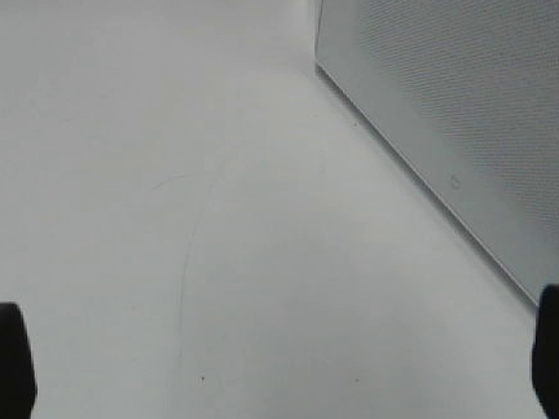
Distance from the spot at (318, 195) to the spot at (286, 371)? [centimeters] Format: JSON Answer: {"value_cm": 13.6}
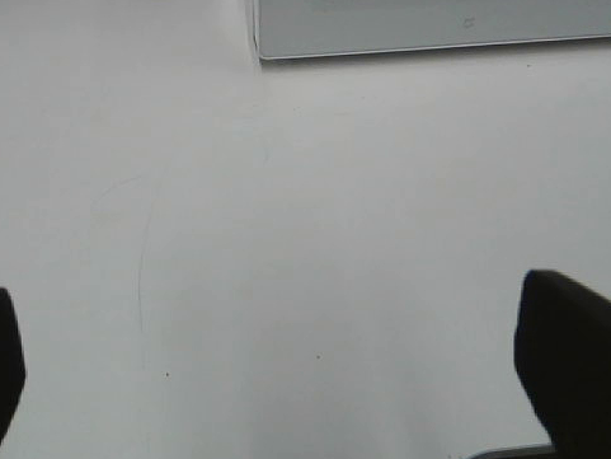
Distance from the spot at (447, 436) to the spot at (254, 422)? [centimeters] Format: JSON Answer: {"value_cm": 10.6}
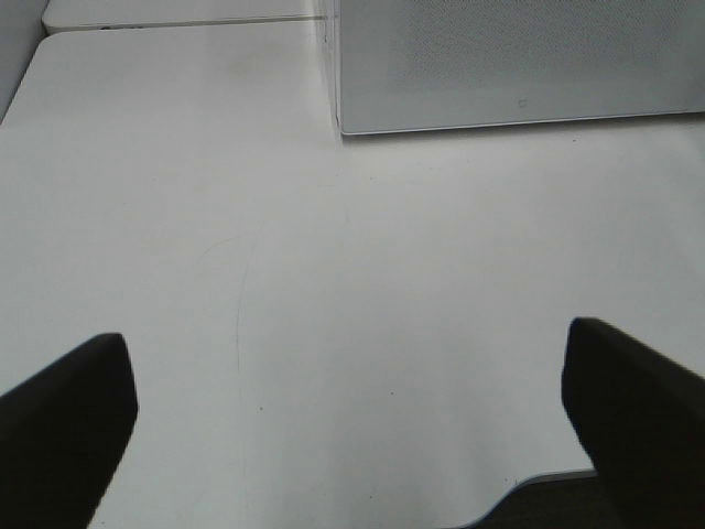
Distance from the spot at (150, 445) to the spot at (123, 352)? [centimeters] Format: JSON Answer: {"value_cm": 28.2}
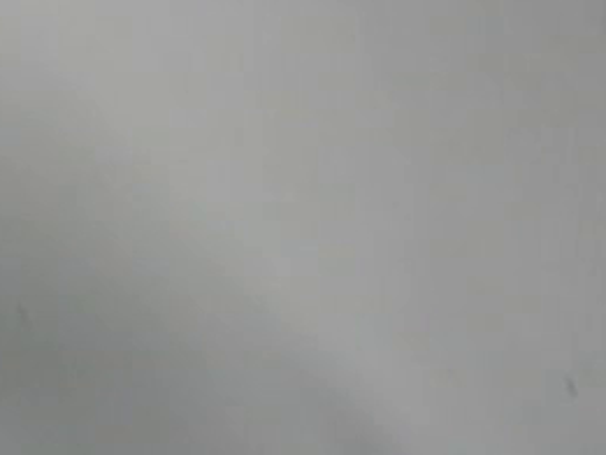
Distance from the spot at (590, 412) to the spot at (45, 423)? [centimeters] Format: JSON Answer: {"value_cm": 13.8}
